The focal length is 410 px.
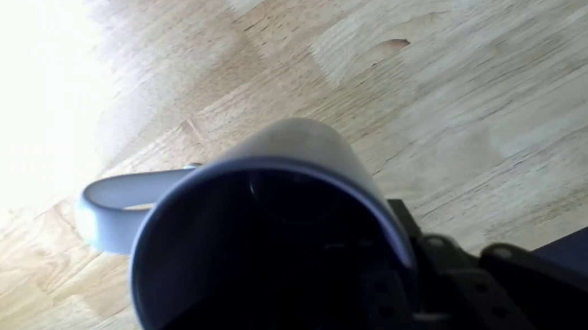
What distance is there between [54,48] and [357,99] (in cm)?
29.7

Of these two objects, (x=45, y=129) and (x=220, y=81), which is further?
(x=45, y=129)

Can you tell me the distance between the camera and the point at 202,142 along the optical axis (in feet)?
1.410

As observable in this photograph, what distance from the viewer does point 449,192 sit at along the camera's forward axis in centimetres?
43.4

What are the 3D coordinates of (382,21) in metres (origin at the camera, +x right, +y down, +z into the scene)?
(0.081, -0.132, 0.376)

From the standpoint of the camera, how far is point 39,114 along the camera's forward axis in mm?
430

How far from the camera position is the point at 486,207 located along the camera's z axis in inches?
17.21

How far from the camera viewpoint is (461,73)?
0.388 m

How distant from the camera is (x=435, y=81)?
1.286 ft

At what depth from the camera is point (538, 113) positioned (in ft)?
1.303

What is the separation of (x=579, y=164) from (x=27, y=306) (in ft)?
2.195

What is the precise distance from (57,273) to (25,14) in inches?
11.70

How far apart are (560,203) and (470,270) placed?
0.407 metres

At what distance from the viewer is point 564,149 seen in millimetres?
409

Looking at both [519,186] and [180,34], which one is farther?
[519,186]

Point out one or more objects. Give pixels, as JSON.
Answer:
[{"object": "handle", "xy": [115, 229]}]

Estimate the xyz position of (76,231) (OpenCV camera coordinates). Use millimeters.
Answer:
(-251, 78, 478)

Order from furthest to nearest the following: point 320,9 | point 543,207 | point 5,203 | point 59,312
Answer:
point 59,312
point 5,203
point 543,207
point 320,9
